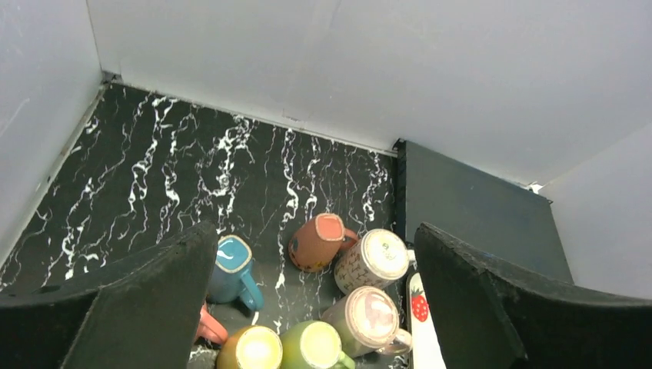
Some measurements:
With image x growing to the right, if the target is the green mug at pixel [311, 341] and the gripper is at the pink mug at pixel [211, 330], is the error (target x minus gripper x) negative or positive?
Positive.

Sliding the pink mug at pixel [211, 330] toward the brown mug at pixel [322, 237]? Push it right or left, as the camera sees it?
Right.

